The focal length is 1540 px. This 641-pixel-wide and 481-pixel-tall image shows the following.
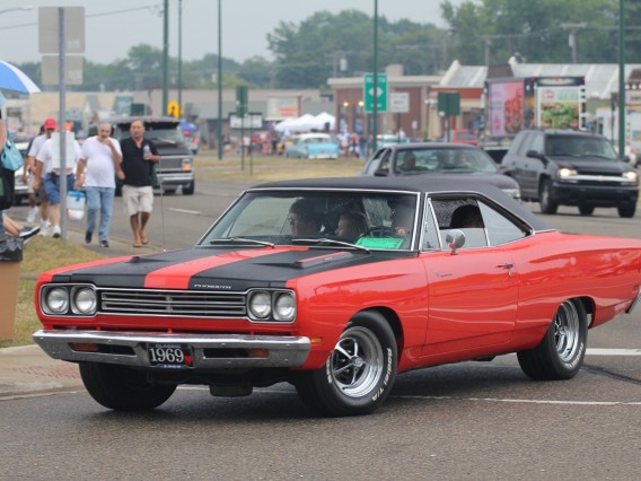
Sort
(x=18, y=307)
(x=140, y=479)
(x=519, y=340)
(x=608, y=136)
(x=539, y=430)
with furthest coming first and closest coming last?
1. (x=608, y=136)
2. (x=18, y=307)
3. (x=519, y=340)
4. (x=539, y=430)
5. (x=140, y=479)

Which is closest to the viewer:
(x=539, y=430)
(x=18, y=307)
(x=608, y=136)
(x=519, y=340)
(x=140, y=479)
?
(x=140, y=479)

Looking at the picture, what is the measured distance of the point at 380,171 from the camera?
25.0 meters

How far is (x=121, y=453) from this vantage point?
319 inches

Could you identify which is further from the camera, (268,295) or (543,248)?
(543,248)

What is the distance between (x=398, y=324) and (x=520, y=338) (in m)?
1.34

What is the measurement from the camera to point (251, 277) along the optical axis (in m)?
8.67

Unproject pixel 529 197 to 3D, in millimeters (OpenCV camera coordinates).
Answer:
(4513, -937, 33081)

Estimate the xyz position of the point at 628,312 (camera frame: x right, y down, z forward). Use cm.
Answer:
(232, 54, 1157)

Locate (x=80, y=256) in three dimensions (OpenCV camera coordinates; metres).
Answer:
(-3.19, 0.22, 20.40)

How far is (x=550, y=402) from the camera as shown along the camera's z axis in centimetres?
980

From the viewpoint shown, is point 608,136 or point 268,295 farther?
point 608,136

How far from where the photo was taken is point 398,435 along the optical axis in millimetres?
8546

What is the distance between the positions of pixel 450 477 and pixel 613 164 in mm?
24916

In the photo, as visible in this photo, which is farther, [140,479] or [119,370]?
[119,370]

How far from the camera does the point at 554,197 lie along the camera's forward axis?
31470mm

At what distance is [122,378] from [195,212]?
23.9m

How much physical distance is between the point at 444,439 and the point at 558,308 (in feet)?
8.41

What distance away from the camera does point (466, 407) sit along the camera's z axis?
31.6 feet

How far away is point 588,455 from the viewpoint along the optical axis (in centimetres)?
797

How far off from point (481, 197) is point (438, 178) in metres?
0.40

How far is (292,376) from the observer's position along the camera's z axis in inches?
348

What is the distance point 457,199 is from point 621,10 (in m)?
34.7
